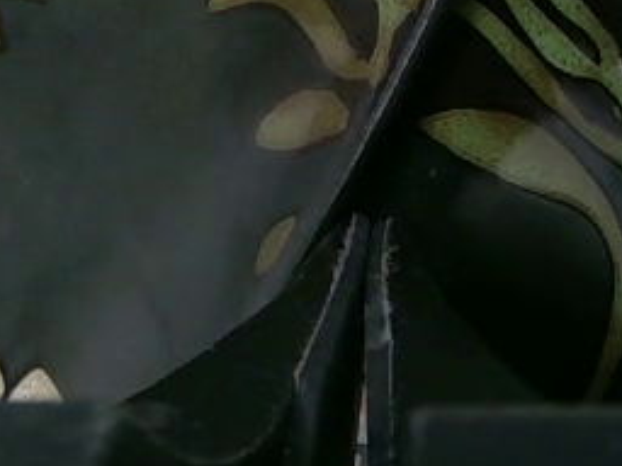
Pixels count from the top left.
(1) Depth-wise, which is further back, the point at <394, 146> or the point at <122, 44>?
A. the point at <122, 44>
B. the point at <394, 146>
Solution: A
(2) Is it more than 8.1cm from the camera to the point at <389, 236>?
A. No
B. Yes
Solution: B
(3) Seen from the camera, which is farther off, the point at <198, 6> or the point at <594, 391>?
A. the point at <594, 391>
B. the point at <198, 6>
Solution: B
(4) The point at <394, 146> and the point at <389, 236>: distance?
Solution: 1.5cm
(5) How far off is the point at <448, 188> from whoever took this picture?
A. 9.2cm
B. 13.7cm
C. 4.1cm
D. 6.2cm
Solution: B
